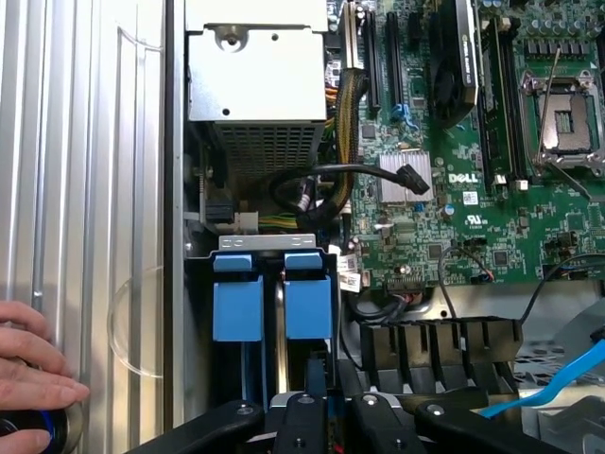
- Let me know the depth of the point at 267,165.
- 237 mm.
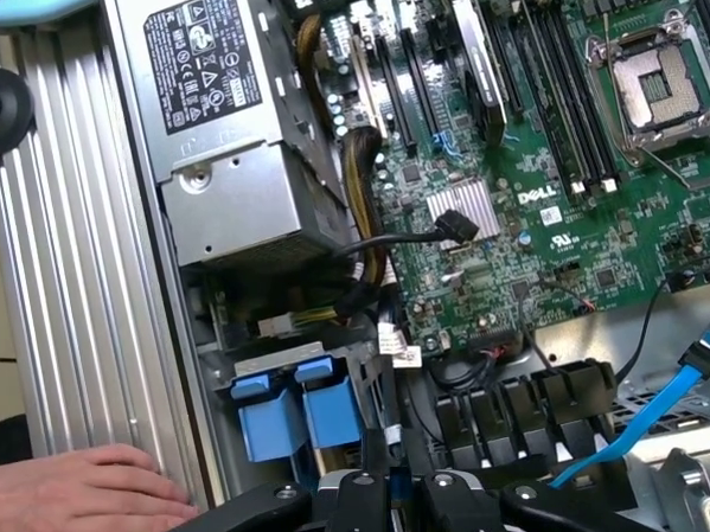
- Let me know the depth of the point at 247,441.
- 219 mm.
